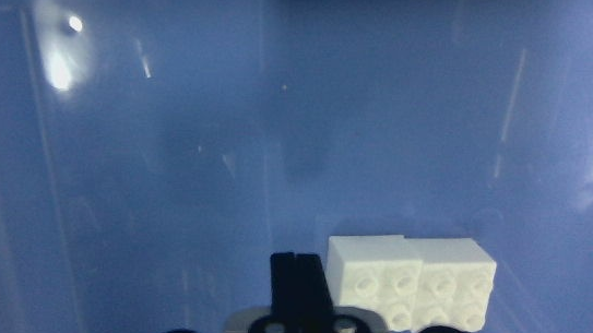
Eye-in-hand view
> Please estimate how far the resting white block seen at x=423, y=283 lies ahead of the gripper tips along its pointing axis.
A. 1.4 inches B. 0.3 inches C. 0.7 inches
A
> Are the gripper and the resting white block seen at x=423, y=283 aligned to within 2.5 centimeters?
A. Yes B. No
B
